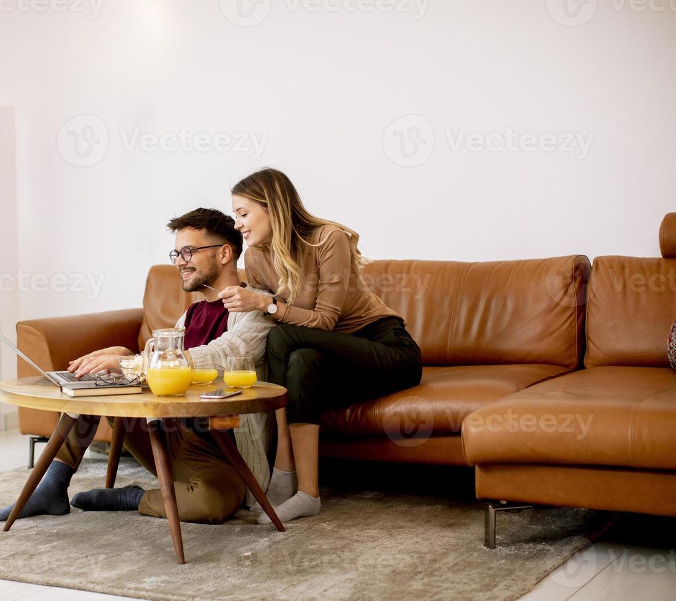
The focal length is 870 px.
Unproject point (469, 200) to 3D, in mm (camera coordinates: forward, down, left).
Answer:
(3693, -423, -557)

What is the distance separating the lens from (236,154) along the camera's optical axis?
4.12 m

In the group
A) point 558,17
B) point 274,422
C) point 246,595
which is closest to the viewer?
point 246,595

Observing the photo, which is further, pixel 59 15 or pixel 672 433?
pixel 59 15

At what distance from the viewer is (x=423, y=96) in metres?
3.74

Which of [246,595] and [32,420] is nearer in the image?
[246,595]

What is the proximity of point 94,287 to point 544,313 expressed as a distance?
237 centimetres

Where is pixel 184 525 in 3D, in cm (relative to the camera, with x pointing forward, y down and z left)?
(253, 65, 45)

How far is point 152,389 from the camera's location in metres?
2.20

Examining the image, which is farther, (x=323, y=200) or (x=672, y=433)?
(x=323, y=200)

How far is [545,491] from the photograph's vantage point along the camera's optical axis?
225cm

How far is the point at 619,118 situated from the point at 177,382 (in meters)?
2.18

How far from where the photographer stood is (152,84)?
428 cm

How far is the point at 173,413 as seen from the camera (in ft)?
6.85

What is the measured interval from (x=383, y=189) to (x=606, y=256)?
1037 millimetres

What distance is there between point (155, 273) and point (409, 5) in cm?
160

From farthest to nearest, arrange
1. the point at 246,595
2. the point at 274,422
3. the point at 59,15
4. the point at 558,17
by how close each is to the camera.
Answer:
the point at 59,15, the point at 558,17, the point at 274,422, the point at 246,595

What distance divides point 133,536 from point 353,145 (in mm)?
2084

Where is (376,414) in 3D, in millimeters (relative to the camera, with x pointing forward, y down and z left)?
(2746, 361, -122)

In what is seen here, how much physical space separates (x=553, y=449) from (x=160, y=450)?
1.00 m

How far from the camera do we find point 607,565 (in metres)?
2.19

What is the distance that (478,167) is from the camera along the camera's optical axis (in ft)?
12.0

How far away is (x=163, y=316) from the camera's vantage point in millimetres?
3689
